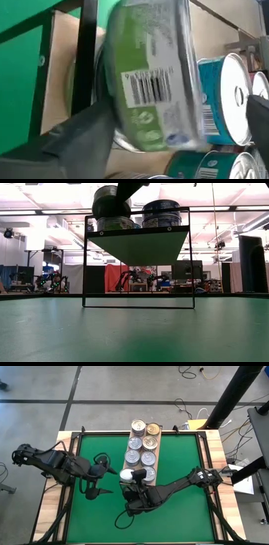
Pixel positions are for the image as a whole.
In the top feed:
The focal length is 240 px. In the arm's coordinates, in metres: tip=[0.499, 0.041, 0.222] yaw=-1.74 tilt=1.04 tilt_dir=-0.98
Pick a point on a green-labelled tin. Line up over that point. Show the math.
Green-labelled tin: at (207, 169)
Going straight down, the gripper lands at: (6, 124)
Gap right in the picture: about 0.096 m
Gap up in the picture: about -0.038 m
Picture right, in the arm's axes = (cos(yaw), sin(yaw)) = (cos(-1.74), sin(-1.74)) = (-0.168, -0.986)
Picture up, in the arm's axes = (-sin(yaw), cos(yaw)) = (0.986, -0.168)
Move = gap right * picture right + gap up * picture up = 0.096 * (-0.168, -0.986) + (-0.038) * (0.986, -0.168) = (-0.054, -0.088) m
New position = tip + move = (0.499, 0.041) + (-0.054, -0.088) = (0.445, -0.047) m
Length of the move = sqrt((-0.054)^2 + (-0.088)^2) = 0.103 m
Lined up before moving (within 0.02 m)? 0.103 >= 0.02, so no
